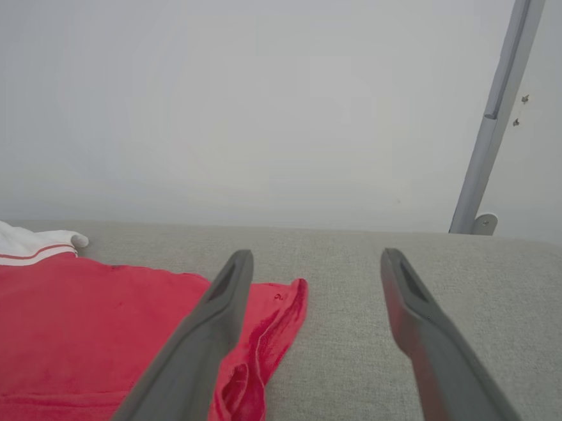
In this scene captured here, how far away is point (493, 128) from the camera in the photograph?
1.679ft

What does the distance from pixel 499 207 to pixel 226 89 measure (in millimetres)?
572

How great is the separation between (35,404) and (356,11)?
528 millimetres

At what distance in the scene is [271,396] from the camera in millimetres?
231

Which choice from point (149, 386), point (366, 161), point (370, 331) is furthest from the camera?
point (366, 161)

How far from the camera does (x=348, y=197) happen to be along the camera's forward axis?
1.831ft

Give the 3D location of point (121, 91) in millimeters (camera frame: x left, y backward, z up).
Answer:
(243, -489, 182)

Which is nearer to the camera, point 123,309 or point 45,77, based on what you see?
point 123,309

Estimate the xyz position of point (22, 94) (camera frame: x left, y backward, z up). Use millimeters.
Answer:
(403, -504, 181)

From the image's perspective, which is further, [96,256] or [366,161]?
[366,161]

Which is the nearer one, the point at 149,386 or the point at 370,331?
the point at 149,386

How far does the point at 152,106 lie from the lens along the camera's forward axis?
1.636 ft

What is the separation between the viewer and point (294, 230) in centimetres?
39.8

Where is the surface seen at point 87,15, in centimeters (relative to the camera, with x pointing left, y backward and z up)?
(26.3, -43.2, 26.6)

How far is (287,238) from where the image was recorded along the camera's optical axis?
382 millimetres

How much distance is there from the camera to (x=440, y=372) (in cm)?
6.3

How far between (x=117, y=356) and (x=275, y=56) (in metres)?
0.404

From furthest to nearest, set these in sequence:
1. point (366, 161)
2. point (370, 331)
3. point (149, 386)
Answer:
1. point (366, 161)
2. point (370, 331)
3. point (149, 386)

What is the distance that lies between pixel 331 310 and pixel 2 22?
0.585m

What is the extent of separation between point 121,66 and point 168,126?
104 millimetres

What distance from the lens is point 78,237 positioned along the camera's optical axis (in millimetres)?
399

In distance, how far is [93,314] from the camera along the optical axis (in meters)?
0.299

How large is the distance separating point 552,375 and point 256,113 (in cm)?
46.5
